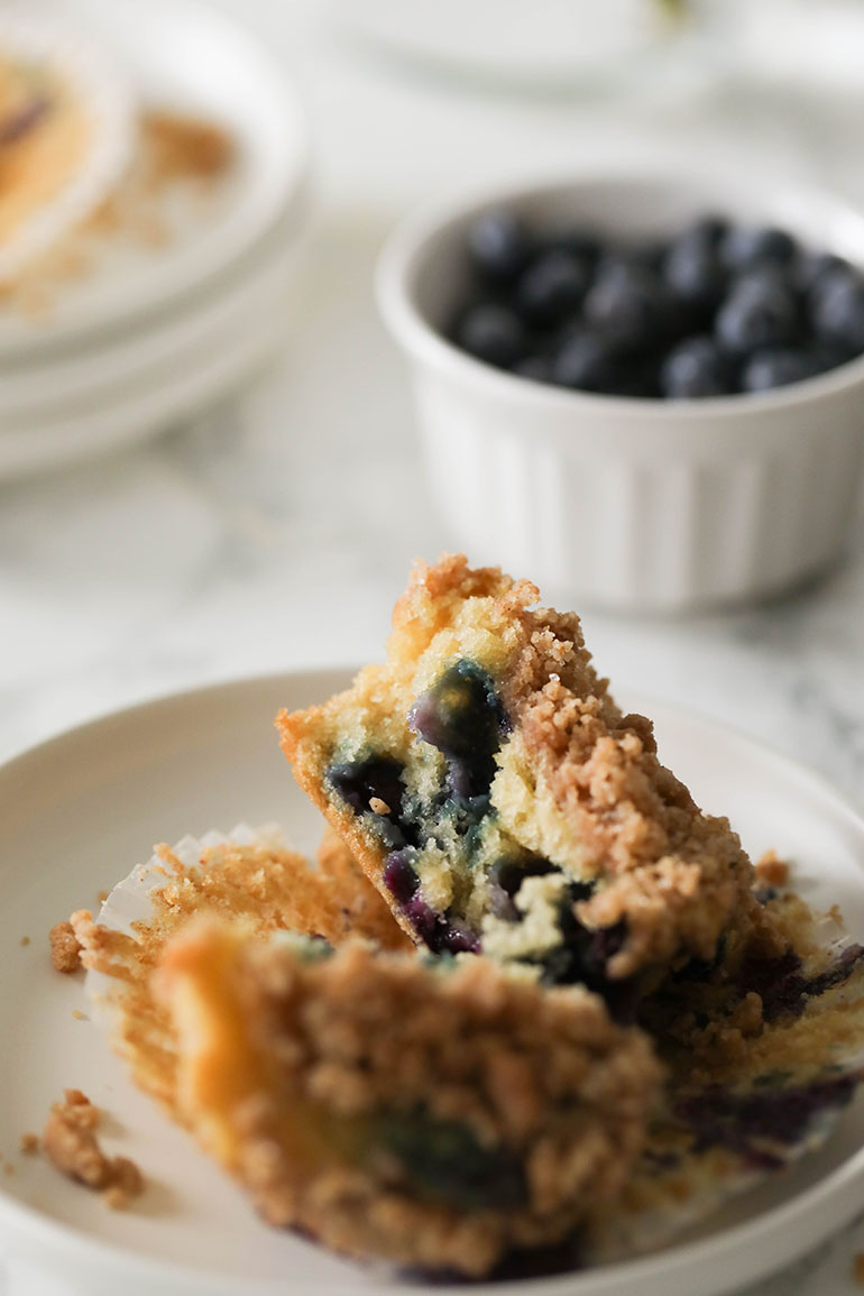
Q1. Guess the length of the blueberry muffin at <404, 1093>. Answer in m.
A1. Best guess, 0.061m.

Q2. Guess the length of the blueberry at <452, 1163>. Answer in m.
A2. Best guess, 0.021m.

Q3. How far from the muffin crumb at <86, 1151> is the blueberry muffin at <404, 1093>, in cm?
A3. They're about 6.1cm apart.

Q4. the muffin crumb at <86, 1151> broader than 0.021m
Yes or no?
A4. No.

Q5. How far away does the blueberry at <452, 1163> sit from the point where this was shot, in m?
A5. Around 0.286m.

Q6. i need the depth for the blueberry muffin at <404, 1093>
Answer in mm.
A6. Looks like 284mm.

